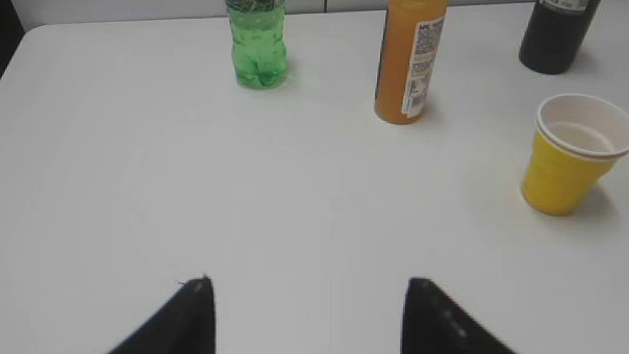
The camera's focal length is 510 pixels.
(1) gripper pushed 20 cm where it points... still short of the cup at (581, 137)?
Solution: yes
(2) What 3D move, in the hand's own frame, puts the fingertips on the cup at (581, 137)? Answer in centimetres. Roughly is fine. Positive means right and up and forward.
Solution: [22, -4, 30]
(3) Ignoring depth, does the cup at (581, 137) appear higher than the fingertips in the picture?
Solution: yes
